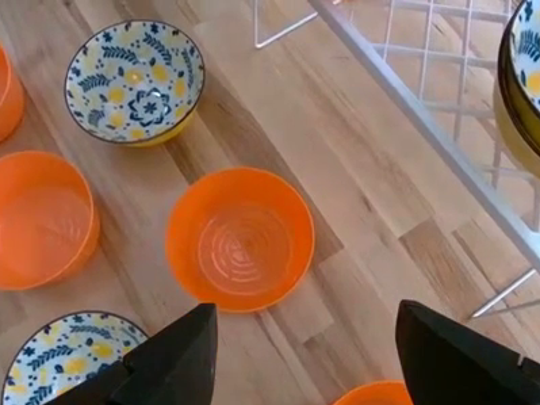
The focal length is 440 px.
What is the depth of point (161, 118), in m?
0.421
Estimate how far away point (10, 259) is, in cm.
39.8
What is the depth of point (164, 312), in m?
0.390
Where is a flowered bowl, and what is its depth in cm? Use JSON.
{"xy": [90, 339], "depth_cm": 36.1}
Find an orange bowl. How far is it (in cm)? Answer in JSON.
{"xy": [240, 232], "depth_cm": 39.9}
